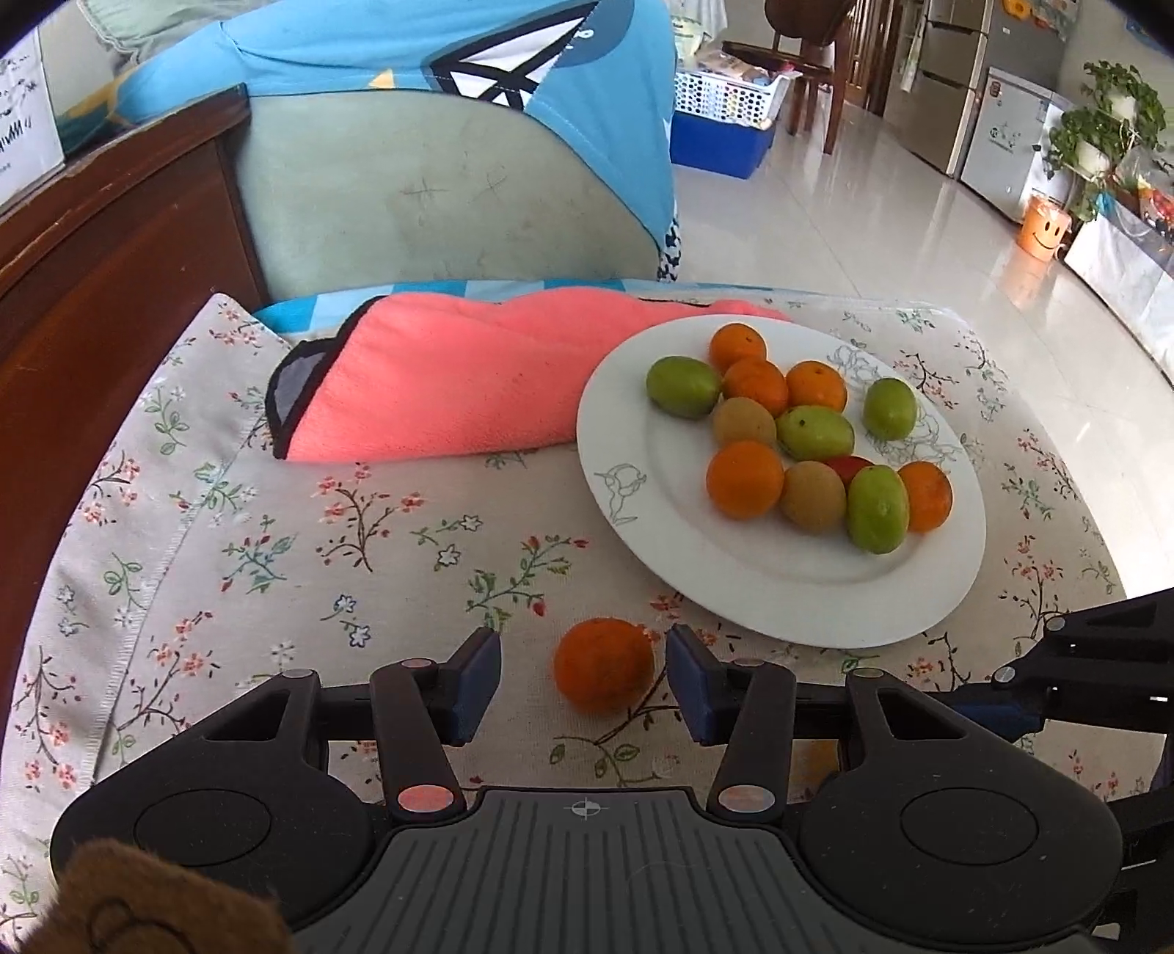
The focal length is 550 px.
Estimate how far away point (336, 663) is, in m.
0.183
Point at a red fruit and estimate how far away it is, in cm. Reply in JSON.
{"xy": [845, 465], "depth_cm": 22.3}
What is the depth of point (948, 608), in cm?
18.7
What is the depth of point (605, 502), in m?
0.212
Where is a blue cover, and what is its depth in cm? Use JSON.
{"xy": [588, 67], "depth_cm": 25.5}
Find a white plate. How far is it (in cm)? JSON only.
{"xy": [780, 581], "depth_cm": 19.9}
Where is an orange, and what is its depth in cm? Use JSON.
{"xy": [743, 478], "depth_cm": 20.7}
